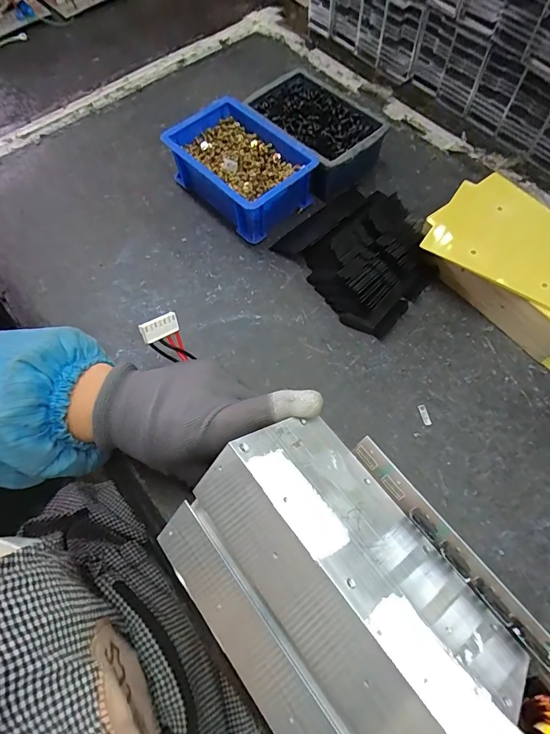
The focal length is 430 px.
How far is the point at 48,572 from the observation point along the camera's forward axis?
0.798 ft

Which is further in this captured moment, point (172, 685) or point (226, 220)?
point (226, 220)

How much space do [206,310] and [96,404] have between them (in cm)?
15.3

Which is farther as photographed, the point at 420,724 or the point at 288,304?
the point at 288,304

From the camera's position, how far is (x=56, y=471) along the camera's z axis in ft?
0.968

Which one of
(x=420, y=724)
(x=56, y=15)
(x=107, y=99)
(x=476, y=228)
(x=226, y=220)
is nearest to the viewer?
(x=420, y=724)

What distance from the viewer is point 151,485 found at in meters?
0.340

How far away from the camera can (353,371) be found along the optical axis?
1.271ft

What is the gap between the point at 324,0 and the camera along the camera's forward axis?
584mm

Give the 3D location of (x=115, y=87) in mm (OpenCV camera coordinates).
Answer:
(-203, -354, 541)

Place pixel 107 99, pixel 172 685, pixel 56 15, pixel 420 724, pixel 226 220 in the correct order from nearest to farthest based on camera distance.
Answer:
1. pixel 420 724
2. pixel 172 685
3. pixel 226 220
4. pixel 107 99
5. pixel 56 15

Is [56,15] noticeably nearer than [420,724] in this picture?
No

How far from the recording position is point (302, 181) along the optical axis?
1.391 ft

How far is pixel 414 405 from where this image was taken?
1.222 feet

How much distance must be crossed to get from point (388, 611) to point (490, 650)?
0.249ft

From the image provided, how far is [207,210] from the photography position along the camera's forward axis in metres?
0.467

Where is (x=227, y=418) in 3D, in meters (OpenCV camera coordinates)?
(-0.029, 0.031, 0.261)

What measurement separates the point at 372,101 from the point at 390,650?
0.604m

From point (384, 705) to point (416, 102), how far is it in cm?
64.6

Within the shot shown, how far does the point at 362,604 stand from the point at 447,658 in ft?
0.149

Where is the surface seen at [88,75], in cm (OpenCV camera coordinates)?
(-23.8, -37.1, 54.3)

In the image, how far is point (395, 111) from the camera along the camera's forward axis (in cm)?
54.3

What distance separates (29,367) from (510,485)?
0.367m
